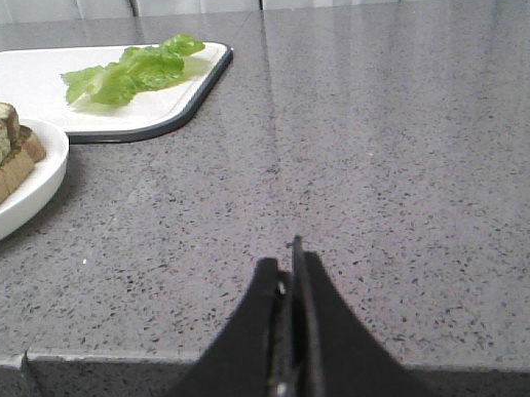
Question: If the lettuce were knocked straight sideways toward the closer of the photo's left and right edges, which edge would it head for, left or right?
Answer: left

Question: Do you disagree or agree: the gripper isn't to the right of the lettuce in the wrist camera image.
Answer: disagree

